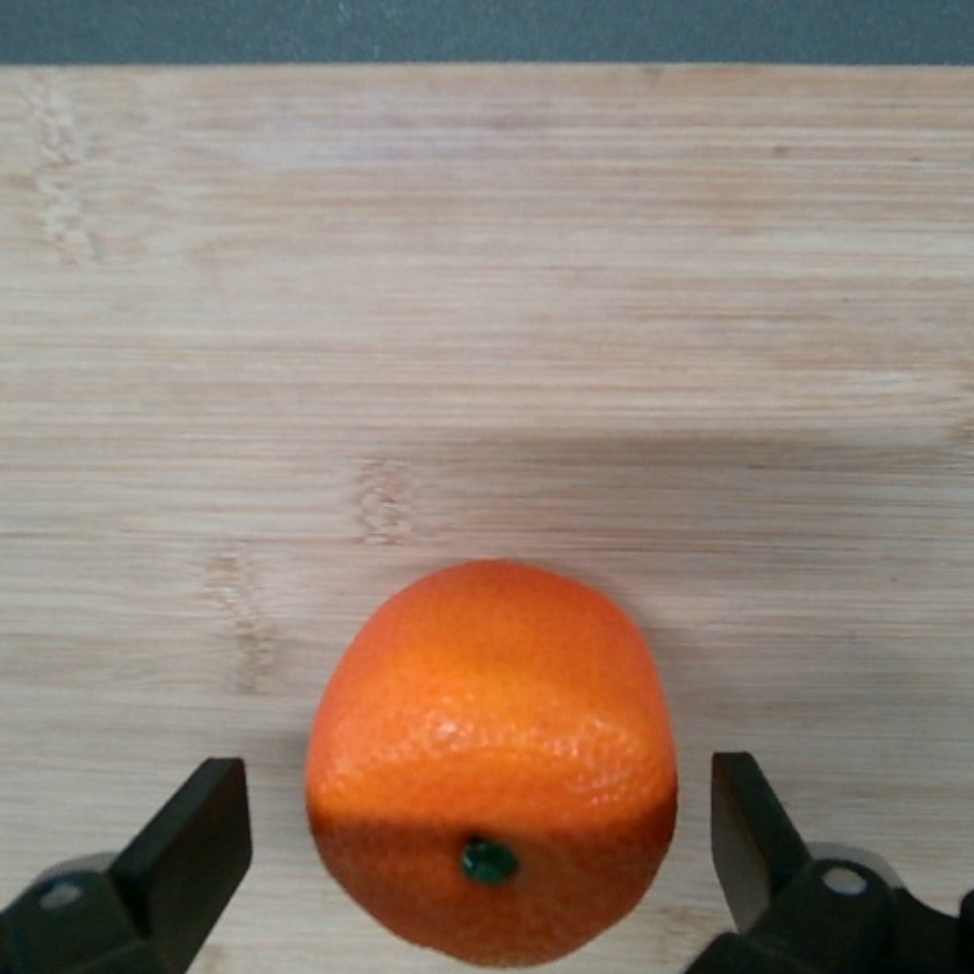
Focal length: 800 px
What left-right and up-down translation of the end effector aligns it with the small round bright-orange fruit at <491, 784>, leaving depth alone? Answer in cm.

right by 0.4, up by 2.3

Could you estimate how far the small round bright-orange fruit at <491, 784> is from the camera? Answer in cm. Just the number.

12.2

